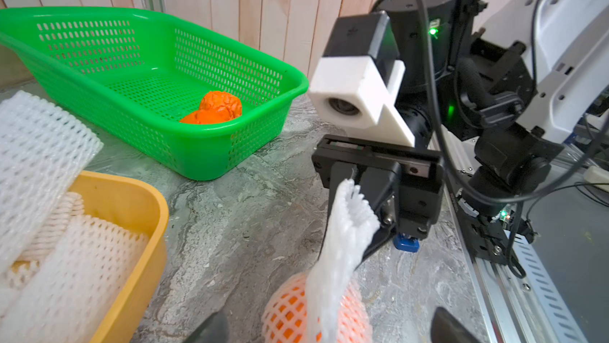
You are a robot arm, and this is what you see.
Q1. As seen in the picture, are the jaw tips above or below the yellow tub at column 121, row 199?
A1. Below

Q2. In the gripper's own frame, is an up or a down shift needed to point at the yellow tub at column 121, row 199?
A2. Down

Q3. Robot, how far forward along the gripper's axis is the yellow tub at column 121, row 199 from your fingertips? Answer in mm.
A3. Around 121 mm

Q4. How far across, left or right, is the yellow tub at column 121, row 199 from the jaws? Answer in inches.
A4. 7.1 in left

